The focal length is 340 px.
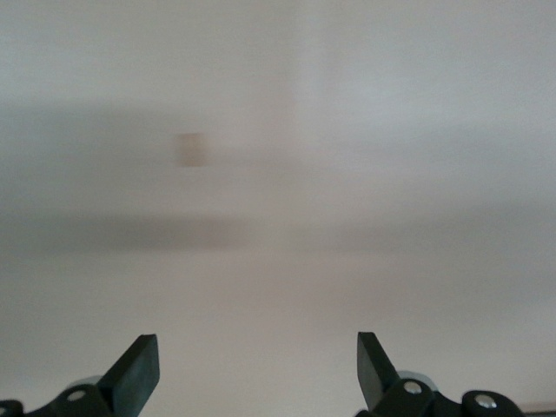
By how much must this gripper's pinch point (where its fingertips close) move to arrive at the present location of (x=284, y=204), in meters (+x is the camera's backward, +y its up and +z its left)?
(-0.165, 0.070, -0.014)

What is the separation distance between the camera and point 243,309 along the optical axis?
35.8 centimetres

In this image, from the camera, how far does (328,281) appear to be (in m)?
0.362

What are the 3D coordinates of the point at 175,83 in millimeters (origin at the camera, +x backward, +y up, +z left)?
(-282, 108, 89)

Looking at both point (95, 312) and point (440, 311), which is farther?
point (440, 311)

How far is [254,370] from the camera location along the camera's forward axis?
383 millimetres

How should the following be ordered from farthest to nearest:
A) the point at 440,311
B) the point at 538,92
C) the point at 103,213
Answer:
the point at 440,311
the point at 538,92
the point at 103,213

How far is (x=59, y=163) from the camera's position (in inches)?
11.34

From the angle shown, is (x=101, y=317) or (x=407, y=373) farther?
(x=407, y=373)

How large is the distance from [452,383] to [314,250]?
0.913ft

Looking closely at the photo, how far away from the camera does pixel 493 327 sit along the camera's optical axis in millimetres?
417

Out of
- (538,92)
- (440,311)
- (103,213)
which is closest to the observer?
(103,213)

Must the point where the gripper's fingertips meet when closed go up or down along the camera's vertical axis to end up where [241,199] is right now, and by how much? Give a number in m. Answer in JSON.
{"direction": "up", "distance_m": 0.075}

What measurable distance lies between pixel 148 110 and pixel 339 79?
0.169 metres

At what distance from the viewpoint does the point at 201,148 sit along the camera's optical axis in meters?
0.302

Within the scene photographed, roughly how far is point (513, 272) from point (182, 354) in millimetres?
394

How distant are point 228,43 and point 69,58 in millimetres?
127

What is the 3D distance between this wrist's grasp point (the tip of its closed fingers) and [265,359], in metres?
0.241

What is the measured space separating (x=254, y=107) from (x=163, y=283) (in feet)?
0.633

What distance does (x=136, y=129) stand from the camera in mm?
289

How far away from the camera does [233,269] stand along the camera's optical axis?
0.342 meters

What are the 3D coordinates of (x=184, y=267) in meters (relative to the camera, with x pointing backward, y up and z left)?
(-0.334, -0.054, 0.095)

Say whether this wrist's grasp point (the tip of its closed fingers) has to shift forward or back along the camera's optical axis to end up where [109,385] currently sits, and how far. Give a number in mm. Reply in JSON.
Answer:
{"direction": "back", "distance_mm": 50}

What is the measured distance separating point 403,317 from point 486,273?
10.9 centimetres

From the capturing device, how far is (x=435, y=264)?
0.376 meters

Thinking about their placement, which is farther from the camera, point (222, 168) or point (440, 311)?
point (440, 311)

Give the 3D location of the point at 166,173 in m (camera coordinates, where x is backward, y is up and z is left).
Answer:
(-0.304, 0.035, 0.103)
